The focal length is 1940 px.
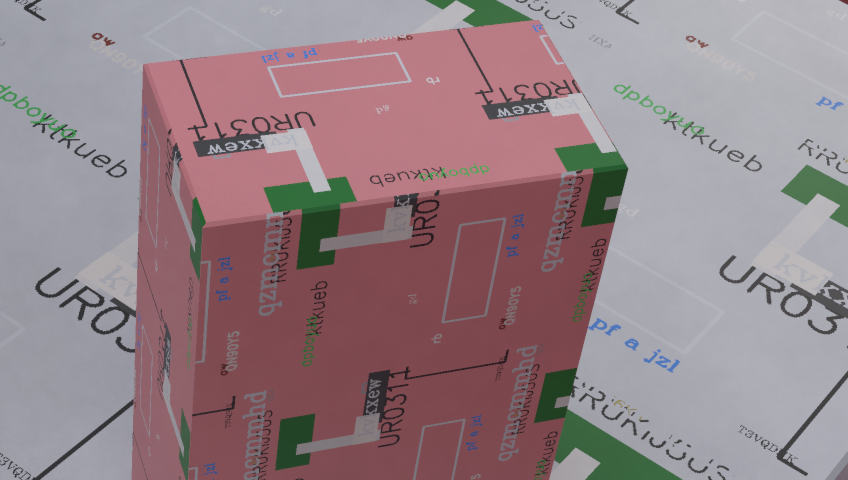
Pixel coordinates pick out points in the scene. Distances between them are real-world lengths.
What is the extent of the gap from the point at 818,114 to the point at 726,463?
190 mm

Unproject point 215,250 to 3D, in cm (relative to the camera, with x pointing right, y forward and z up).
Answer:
(-4.5, 42.0, -0.2)

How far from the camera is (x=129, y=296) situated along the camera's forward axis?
634 mm

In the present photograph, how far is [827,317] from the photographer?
0.667 m

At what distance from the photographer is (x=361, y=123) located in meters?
0.444

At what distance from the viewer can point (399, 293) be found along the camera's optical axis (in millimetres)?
449

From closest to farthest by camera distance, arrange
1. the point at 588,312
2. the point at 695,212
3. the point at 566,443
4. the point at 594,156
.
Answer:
the point at 594,156 < the point at 588,312 < the point at 566,443 < the point at 695,212

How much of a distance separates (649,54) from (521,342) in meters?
0.312

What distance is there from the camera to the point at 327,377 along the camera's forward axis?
461 millimetres

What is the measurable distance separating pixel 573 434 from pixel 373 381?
16.0 cm

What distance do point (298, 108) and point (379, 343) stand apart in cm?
5.9

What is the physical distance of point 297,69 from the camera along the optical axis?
0.456m

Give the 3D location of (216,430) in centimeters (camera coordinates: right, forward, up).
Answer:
(-4.9, 46.1, -4.5)

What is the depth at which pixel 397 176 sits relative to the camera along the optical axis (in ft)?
1.418

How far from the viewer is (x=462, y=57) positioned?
18.37 inches

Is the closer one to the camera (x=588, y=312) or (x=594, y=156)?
(x=594, y=156)

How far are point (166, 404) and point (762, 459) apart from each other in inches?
8.58

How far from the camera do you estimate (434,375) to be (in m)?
0.474

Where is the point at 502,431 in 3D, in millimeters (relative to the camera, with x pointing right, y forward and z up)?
(20, 499, -49)

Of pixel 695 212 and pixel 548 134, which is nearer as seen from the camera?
pixel 548 134

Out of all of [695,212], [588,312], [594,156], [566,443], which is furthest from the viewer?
[695,212]

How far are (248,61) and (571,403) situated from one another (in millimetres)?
212
